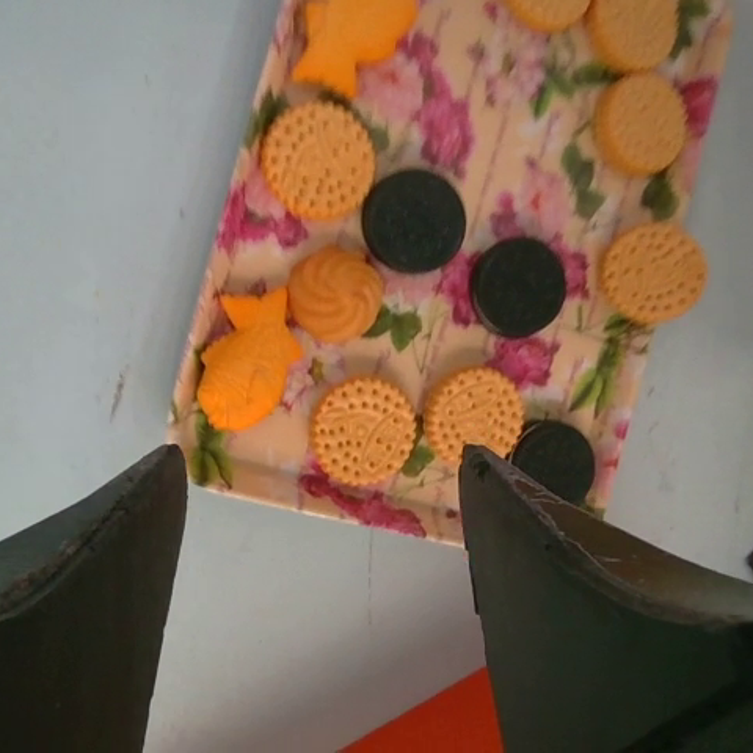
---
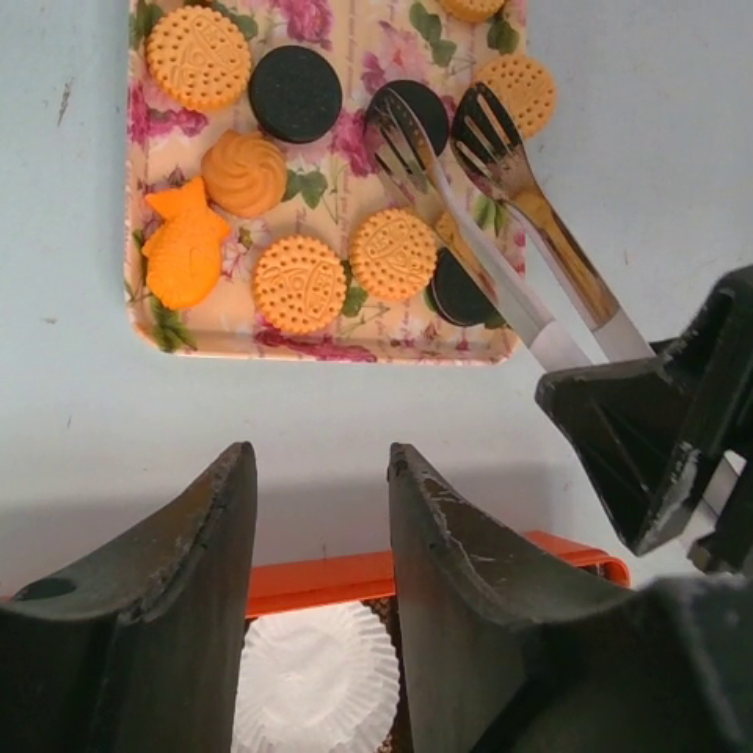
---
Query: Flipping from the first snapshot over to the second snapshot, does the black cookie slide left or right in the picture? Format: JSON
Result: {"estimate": "left"}
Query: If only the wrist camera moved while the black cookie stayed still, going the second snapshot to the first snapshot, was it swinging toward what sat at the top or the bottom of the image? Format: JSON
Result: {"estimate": "the top"}
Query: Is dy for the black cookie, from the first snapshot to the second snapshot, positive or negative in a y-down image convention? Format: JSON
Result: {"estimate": "negative"}
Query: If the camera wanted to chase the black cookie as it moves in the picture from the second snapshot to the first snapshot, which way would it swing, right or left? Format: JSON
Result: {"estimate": "right"}
